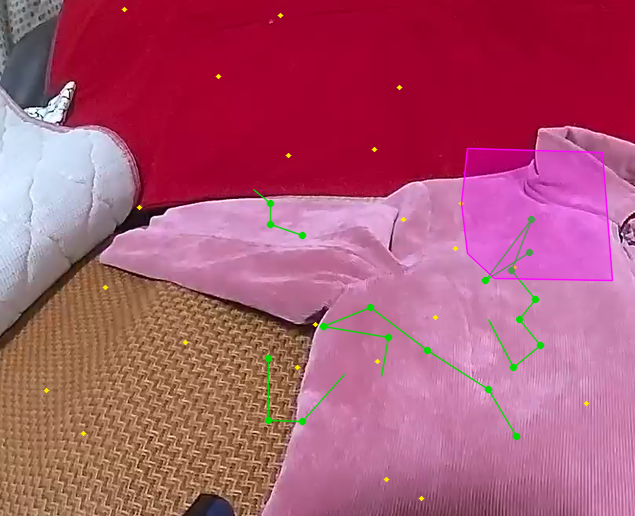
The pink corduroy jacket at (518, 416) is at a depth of 21 centimetres.
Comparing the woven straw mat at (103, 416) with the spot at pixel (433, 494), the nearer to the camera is the spot at pixel (433, 494).
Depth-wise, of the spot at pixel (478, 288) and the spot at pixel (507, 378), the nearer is the spot at pixel (507, 378).
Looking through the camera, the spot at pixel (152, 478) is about 23 centimetres away.
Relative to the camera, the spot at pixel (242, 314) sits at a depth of 34 centimetres.
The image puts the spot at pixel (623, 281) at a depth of 28 centimetres.
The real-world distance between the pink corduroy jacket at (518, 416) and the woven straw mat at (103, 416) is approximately 25 centimetres.
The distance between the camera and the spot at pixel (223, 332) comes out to 33 centimetres.
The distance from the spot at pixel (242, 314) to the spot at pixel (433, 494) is 20 centimetres.
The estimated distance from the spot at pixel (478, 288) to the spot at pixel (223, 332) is 18 centimetres.
